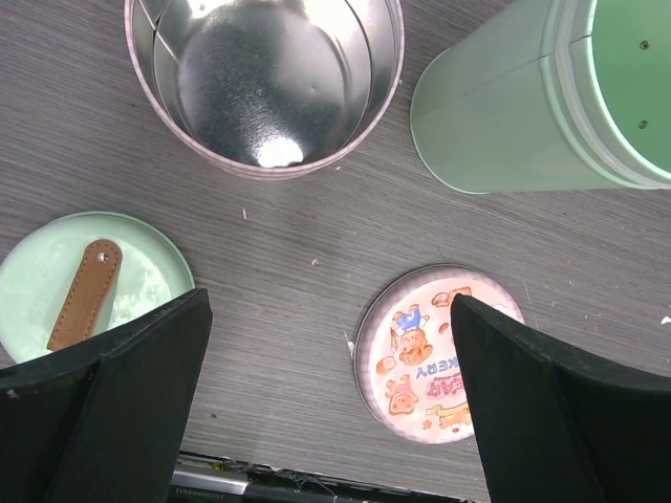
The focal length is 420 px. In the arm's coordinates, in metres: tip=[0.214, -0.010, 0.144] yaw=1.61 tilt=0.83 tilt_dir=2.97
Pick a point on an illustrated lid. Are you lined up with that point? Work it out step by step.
Illustrated lid: at (406, 362)
Going straight down, the gripper lands at: (287, 263)
Error right in the picture ≈ 0.082 m
Error up in the picture ≈ -0.070 m
Picture right, in the arm's axes = (cos(yaw), sin(yaw)) = (cos(1.61), sin(1.61)) = (-0.039, 0.999)
Picture up, in the arm's axes = (-sin(yaw), cos(yaw)) = (-0.999, -0.039)
Move = error right × picture right + error up × picture up = 0.082 × (-0.039, 0.999) + (-0.070) × (-0.999, -0.039) = (0.067, 0.085) m
Goal = tip + move = (0.214, -0.010) + (0.067, 0.085) = (0.281, 0.075) m
Distance to move = √(0.067² + 0.085²) = 0.108 m
Lined up (within 0.02 m)? 0.108 ≥ 0.02, so no
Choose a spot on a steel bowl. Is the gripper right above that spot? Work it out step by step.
Steel bowl: at (274, 88)
Going straight down, the gripper lands at: (287, 263)
Error right in the picture ≈ -0.009 m
Error up in the picture ≈ 0.112 m
Picture right, in the arm's axes = (cos(yaw), sin(yaw)) = (cos(1.61), sin(1.61)) = (-0.039, 0.999)
Picture up, in the arm's axes = (-sin(yaw), cos(yaw)) = (-0.999, -0.039)
Move = error right × picture right + error up × picture up = -0.009 × (-0.039, 0.999) + 0.112 × (-0.999, -0.039) = (-0.112, -0.013) m
Goal = tip + move = (0.214, -0.010) + (-0.112, -0.013) = (0.102, -0.023) m
Distance to move = √((-0.112)² + (-0.013)²) = 0.113 m
Lined up (within 0.02 m)? 0.113 ≥ 0.02, so no
